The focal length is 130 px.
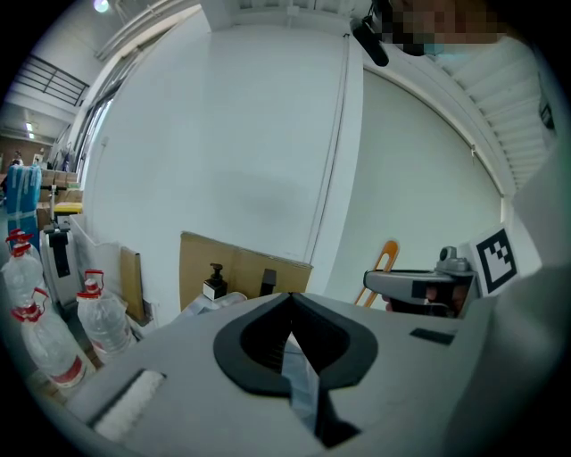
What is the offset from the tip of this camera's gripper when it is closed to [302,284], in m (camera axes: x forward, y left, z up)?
(0.418, -0.054, -0.181)

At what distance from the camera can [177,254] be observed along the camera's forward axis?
54.4 cm

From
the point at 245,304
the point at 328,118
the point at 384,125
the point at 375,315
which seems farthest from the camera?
the point at 384,125

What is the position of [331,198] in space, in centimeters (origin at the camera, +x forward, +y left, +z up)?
(51.8, -17.8, 11.6)

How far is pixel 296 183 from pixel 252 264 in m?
0.38

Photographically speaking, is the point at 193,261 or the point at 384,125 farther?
the point at 384,125

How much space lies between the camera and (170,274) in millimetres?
552

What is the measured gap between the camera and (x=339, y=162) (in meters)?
0.51

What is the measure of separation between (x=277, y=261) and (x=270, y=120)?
621 mm

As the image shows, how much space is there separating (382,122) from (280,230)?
103.3 centimetres

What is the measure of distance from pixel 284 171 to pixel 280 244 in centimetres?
29.8

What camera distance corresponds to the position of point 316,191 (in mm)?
533

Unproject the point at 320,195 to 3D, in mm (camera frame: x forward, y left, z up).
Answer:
(531, -138, 133)

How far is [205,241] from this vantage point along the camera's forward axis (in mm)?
530

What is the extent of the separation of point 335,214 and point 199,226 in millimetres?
588

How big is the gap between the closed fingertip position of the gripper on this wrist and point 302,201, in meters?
0.46

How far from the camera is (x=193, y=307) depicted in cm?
36.9

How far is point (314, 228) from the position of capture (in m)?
0.54

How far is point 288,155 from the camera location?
0.52 metres

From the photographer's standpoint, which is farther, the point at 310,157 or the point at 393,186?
the point at 393,186

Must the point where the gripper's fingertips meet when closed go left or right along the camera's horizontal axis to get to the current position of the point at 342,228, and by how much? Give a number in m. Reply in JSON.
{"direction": "right", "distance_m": 0.216}

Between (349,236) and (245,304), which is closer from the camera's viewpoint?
(245,304)

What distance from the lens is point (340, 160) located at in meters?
0.50

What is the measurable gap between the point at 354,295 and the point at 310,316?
913 mm

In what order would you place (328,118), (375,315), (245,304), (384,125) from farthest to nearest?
(384,125) → (328,118) → (245,304) → (375,315)

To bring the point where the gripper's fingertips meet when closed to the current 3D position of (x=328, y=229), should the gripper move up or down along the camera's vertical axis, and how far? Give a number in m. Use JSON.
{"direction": "up", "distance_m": 0.044}

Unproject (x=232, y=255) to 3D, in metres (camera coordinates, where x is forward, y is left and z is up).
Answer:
(0.529, 0.226, -0.117)
